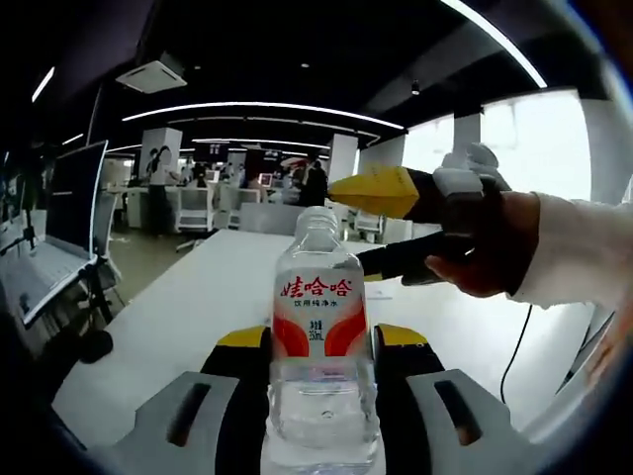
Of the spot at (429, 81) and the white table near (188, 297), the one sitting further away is the spot at (429, 81).
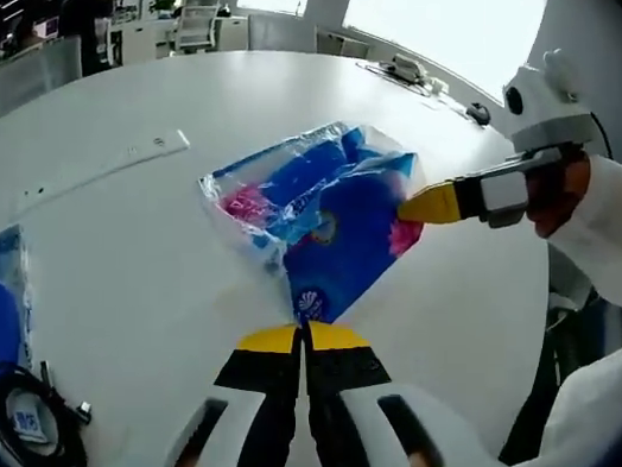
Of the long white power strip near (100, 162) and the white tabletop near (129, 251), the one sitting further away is the long white power strip.
